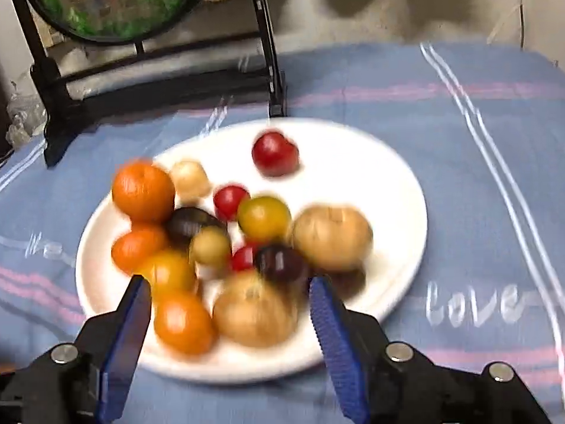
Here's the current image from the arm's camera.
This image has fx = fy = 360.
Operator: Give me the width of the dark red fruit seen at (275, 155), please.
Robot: Approx. 40 mm
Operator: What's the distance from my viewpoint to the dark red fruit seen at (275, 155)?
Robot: Approx. 307 mm
